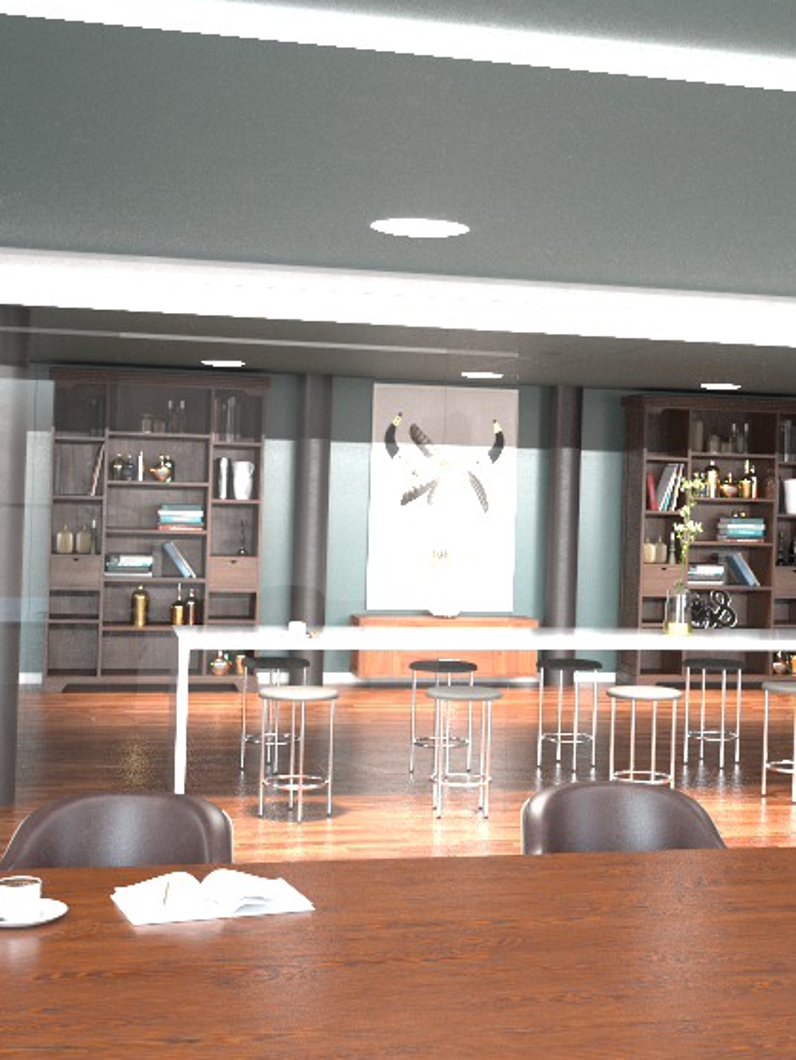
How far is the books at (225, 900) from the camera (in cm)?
268.4
